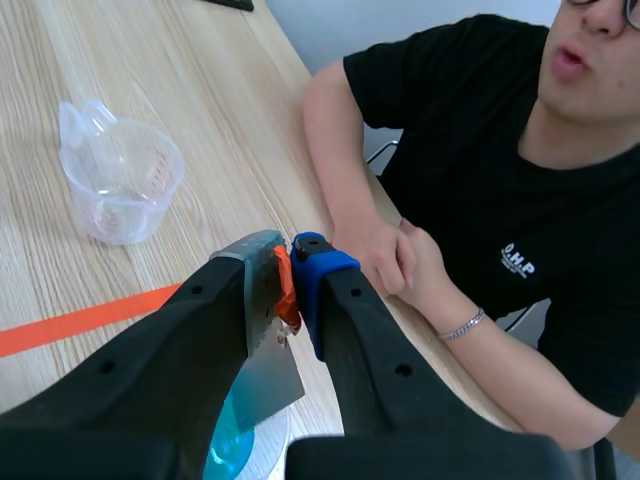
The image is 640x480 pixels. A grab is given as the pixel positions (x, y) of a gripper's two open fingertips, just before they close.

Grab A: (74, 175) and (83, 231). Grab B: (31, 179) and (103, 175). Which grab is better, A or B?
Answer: B

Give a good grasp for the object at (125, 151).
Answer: [[38, 207], [115, 198]]

